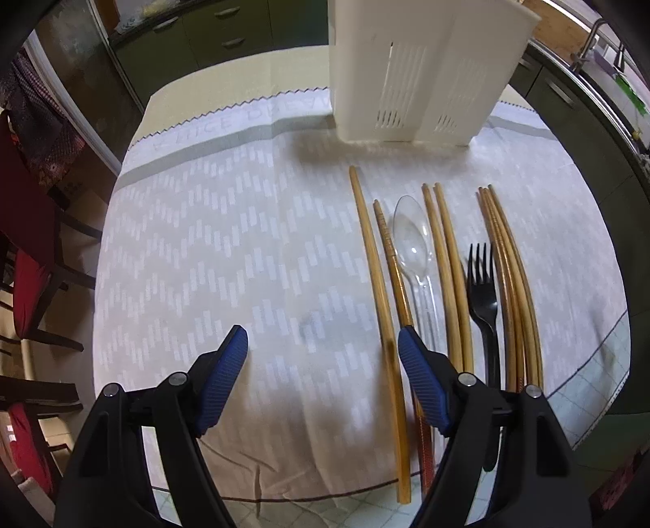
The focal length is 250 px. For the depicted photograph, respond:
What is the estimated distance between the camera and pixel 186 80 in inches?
10.15

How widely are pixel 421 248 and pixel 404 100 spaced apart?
0.362 ft

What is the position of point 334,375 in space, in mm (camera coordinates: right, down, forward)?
(7, 63, 135)

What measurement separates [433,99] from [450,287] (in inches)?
5.49

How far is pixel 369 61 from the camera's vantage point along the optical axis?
0.116m

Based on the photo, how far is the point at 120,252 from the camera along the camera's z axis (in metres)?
0.164

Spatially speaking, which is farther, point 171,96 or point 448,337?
point 171,96

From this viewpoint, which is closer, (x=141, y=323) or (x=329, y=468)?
(x=329, y=468)

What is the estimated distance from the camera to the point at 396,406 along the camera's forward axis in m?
0.128

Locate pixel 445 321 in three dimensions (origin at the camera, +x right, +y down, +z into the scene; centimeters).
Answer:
(7.9, 3.5, 14.4)

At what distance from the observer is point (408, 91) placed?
0.138 m

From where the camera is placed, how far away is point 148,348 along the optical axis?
0.139 meters

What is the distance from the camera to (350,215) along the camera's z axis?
0.169 metres

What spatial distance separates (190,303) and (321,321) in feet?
0.290

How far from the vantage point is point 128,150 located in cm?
21.0

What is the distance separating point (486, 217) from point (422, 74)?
4.76 inches

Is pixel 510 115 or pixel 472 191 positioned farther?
pixel 510 115
